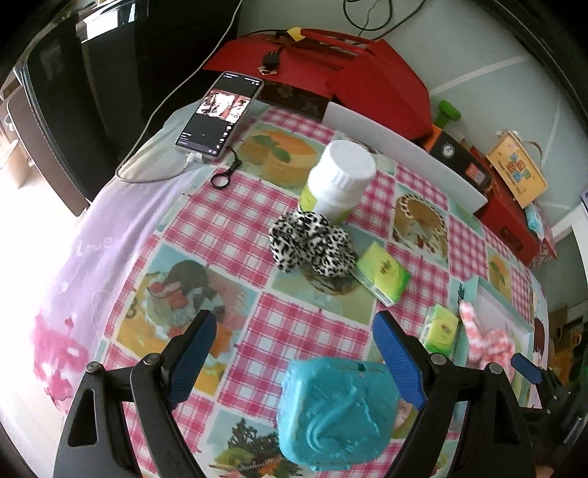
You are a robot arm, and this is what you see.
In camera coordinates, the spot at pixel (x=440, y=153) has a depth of 341 millimeters.
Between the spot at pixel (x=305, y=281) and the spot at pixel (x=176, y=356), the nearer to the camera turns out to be the spot at pixel (x=176, y=356).
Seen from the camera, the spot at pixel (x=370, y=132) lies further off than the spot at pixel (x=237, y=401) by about 196 millimeters.
